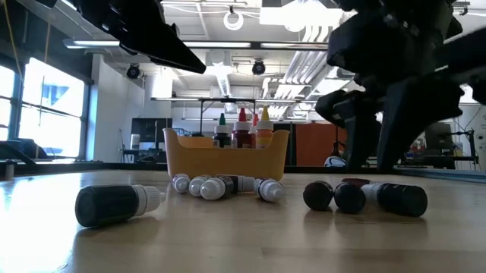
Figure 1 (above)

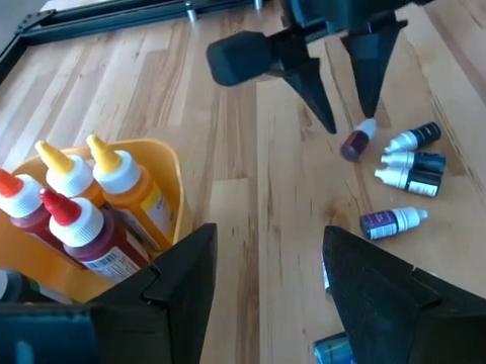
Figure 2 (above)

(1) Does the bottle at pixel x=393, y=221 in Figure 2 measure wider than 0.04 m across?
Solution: no
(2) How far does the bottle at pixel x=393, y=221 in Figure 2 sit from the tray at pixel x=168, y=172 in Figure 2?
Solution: 0.173 m
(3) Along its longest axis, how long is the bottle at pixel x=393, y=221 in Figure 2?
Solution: 0.051 m
